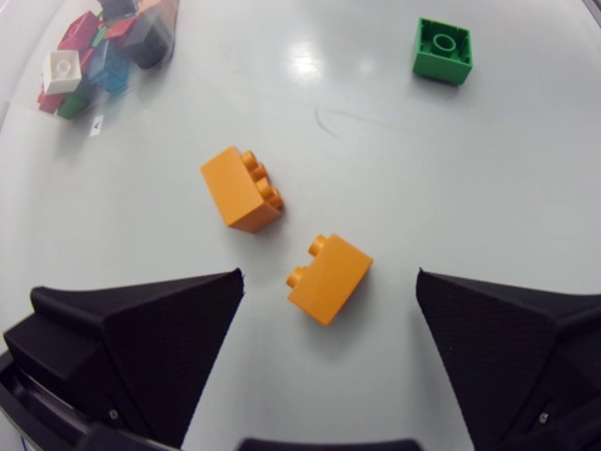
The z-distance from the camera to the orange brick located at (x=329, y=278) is 99 mm.
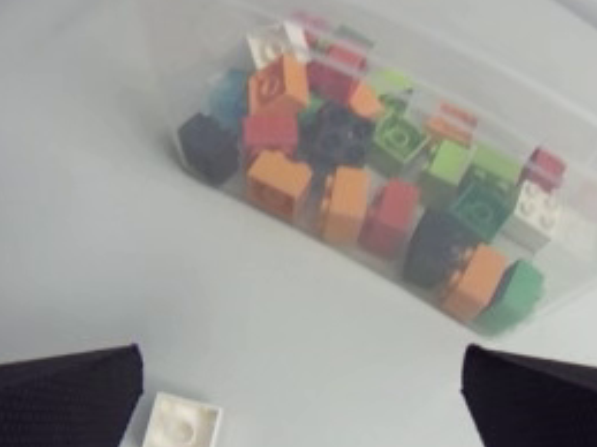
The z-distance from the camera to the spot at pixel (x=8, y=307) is 265 mm.
